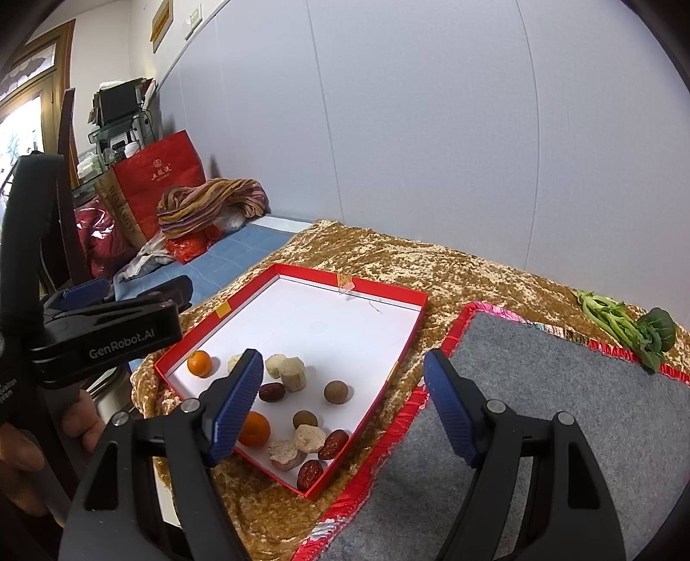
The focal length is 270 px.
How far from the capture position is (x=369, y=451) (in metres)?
0.19

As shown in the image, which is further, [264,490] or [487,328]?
[487,328]

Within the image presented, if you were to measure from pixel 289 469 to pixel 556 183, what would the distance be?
465 millimetres

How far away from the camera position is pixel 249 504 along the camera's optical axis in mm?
152

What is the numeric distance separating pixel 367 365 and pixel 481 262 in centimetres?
26.2

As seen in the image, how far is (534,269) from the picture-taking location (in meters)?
0.35

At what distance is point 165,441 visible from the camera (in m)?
0.05

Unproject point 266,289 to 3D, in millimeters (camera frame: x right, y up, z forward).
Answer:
(-124, -8, 424)

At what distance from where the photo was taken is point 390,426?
20.3cm

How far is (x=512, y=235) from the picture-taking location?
35.1cm

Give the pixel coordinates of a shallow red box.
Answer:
[379,290]

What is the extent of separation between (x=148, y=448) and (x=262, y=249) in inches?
20.92

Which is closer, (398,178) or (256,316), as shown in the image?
(256,316)

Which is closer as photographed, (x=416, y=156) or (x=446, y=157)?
(x=446, y=157)

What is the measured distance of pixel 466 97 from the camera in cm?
28.5

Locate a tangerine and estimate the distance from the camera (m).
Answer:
(200, 363), 0.274 m

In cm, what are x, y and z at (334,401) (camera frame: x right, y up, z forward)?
(-0.7, -10.9, 23.4)

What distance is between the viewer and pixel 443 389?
0.09 meters

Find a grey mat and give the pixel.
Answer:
(568, 377)

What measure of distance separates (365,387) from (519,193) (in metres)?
0.34
